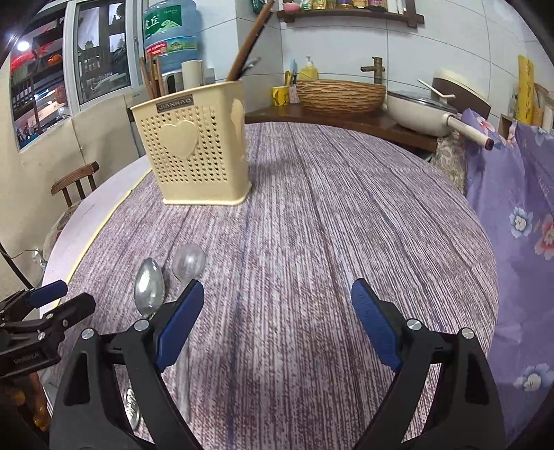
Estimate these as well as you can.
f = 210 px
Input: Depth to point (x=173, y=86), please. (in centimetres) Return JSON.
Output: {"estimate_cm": 64.1}
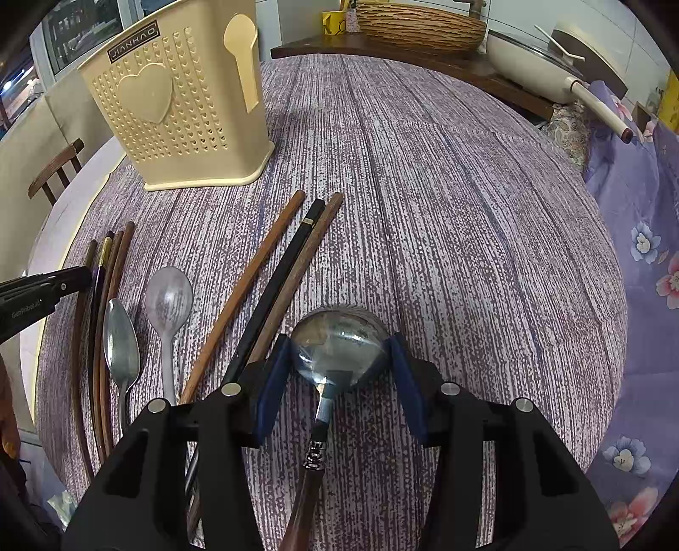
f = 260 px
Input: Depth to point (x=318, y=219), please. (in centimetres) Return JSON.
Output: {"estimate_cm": 16.4}
